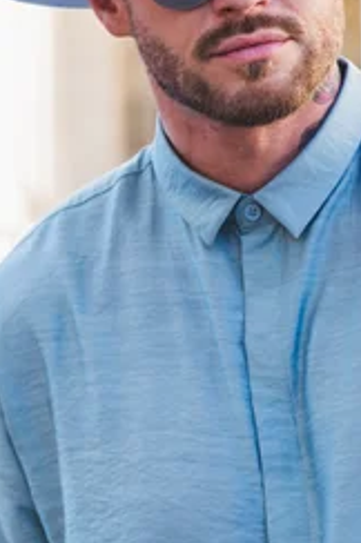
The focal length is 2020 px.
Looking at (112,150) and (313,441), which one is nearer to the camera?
(313,441)

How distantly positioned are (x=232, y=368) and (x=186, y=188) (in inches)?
6.5

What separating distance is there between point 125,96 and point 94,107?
122 inches

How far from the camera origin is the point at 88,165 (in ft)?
101

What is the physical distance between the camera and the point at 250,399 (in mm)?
1560

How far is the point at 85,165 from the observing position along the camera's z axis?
30.8 meters

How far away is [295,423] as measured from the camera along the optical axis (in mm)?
1541

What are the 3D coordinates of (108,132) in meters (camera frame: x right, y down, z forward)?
(-1.11, -2.13, 31.02)

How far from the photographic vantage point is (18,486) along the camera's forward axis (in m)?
1.75

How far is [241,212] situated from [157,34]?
17cm

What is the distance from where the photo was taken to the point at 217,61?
158 cm

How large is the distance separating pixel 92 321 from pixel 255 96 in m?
0.23

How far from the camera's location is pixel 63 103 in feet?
99.5

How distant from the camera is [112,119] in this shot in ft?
102

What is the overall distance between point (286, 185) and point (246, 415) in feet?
0.59

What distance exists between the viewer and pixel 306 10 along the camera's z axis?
5.23ft

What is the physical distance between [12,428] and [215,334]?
236 millimetres

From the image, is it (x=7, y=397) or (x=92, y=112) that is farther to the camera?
(x=92, y=112)

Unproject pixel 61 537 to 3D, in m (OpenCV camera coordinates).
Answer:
(-0.10, 0.23, 1.73)

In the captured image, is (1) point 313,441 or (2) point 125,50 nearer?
(1) point 313,441

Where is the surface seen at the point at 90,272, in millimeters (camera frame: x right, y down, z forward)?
(-75, 1, 1684)
